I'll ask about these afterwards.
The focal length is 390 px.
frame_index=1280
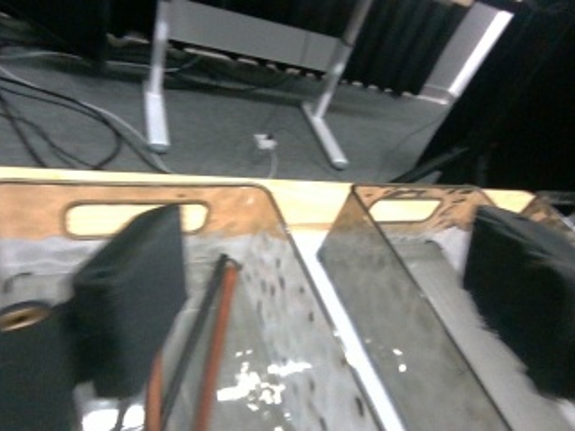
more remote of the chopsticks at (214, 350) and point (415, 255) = point (415, 255)
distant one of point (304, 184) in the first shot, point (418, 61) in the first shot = point (418, 61) in the first shot
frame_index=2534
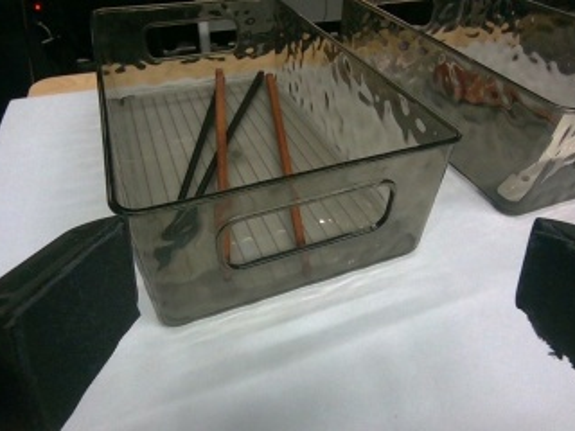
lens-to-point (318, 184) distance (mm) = 159
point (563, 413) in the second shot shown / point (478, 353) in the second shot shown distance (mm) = 38
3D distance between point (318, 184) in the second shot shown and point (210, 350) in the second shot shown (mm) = 93
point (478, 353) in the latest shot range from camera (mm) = 184
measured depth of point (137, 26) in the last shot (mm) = 327
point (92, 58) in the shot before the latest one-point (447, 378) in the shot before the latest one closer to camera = point (447, 378) in the shot before the latest one
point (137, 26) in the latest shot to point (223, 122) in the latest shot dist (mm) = 117
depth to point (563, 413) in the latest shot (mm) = 164
